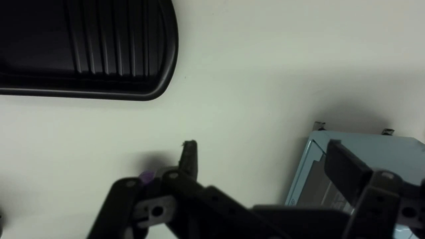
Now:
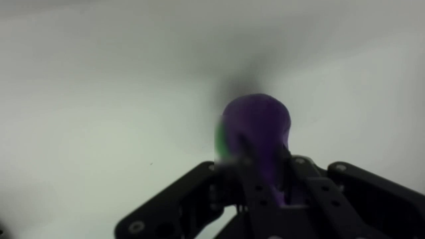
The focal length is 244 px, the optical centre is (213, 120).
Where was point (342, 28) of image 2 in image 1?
[231, 143]
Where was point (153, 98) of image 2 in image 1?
[129, 156]
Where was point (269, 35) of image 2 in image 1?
[196, 139]
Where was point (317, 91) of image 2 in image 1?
[216, 166]
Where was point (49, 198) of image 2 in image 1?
[45, 199]
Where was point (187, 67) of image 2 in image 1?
[152, 145]
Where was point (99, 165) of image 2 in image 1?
[85, 185]
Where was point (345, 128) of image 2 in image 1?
[228, 185]
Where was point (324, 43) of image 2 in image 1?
[222, 147]
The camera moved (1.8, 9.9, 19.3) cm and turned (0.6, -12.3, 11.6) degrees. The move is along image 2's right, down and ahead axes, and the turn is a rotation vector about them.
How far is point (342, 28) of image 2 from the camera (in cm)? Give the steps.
Same point in image 1: (231, 143)
Lens distortion: small
Without the rotation = (231, 143) rotated by (-0.6, 12.3, -11.6) degrees = (290, 137)
Parallax in y = 137 - 28 = 109 px
Pixels from centre = 137 - 120 = 17 px
Depth = (focal length * move down - pixels from centre * move ahead) / parallax = (244 * 9.9 - 17 * 19.3) / 109 = (2415.6 - 328.1) / 109 = 2087.5 / 109 = 19.2 cm
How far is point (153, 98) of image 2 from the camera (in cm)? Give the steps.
Same point in image 1: (129, 156)
Lens distortion: small
Without the rotation = (129, 156) rotated by (-0.6, 12.3, -11.6) degrees = (193, 167)
Parallax in y = 167 - 98 = 69 px
Pixels from centre = 167 - 120 = 47 px
Depth = (focal length * move down - pixels from centre * move ahead) / parallax = (244 * 9.9 - 47 * 19.3) / 69 = (2415.6 - 907.1) / 69 = 1508.5 / 69 = 21.9 cm
